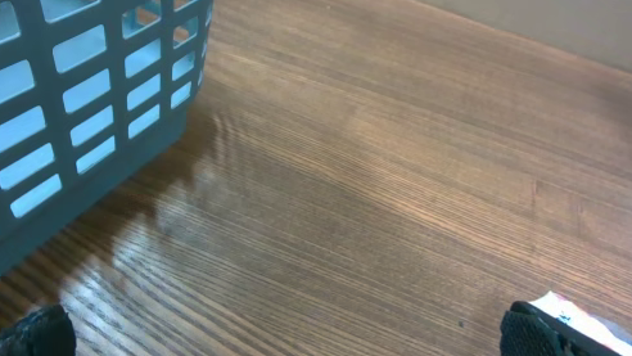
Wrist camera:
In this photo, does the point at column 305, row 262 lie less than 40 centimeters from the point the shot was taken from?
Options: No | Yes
Yes
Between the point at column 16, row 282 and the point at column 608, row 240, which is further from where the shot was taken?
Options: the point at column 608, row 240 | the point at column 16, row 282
the point at column 608, row 240
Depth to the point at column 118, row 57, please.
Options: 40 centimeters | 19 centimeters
19 centimeters
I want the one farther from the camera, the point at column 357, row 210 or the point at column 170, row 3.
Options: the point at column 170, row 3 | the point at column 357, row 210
the point at column 357, row 210
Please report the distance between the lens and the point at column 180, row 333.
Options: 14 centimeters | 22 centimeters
22 centimeters
